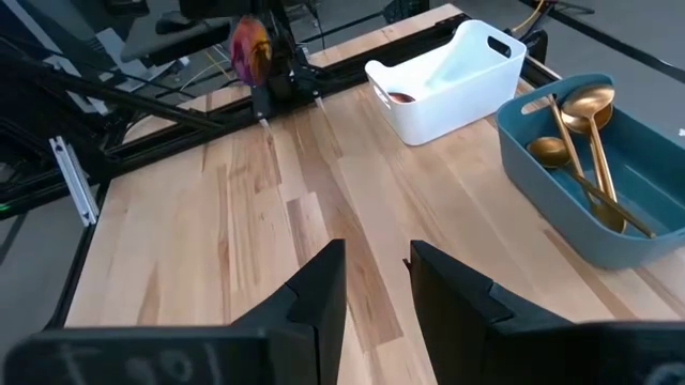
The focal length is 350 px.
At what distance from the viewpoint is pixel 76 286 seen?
48.1 cm

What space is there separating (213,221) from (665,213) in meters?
0.54

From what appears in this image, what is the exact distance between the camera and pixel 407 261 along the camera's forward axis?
385mm

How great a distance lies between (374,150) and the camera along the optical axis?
0.52 metres

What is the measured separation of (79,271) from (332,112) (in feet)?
1.50

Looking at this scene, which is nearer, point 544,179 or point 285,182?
point 544,179

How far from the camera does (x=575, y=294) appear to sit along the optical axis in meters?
0.32

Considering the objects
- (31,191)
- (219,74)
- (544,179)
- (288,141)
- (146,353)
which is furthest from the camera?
(219,74)

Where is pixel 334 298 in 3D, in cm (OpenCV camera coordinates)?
(-0.3, 2.4, 7.7)

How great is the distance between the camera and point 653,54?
1.71m

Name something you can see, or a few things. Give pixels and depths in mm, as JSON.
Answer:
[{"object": "iridescent bowl", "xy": [248, 48], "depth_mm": 523}]

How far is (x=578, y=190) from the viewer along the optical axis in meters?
0.38

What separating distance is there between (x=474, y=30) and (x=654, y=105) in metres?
1.50

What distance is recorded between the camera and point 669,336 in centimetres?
3.5

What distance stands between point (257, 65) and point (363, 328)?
1.388 ft

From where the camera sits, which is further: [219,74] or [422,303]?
[219,74]

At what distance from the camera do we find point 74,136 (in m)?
0.57

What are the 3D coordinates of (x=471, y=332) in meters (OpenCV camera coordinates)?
(0.023, 0.026, 0.064)
